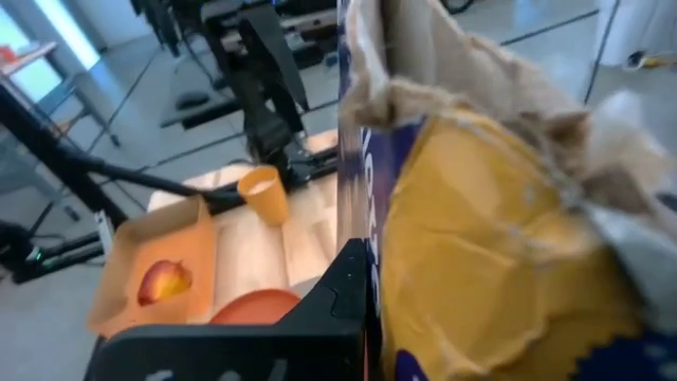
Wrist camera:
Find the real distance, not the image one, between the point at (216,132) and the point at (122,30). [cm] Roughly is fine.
308
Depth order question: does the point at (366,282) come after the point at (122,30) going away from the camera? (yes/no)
No.
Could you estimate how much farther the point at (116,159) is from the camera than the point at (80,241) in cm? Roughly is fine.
224
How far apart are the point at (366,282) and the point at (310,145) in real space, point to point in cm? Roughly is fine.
82
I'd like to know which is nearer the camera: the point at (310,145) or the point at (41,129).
point at (41,129)
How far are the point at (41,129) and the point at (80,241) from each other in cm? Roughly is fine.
33
